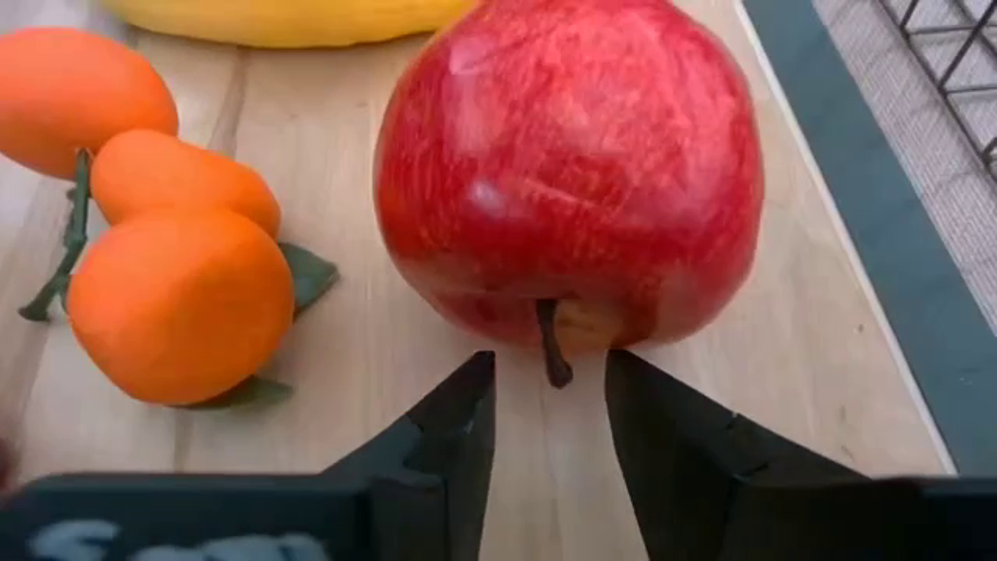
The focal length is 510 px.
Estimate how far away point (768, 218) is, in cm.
15.2
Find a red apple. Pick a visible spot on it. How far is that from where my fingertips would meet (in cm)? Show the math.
Where the fingertips would meet: pixel (549, 369), depth: about 10.9 cm
Red apple: pixel (569, 164), depth: about 8.0 cm
Forward = object depth - fingertip depth = 8.0 - 10.9 = -2.9 cm
Right of the fingertips: about 0.0 cm
Down from the fingertips: about -3.7 cm
Distance = sqrt(forward^2 + right^2 + down^2) = sqrt((-2.9)^2 + 0.0^2 + (-3.7)^2) = 4.7 cm
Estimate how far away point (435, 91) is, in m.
0.088
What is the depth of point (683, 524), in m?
0.070
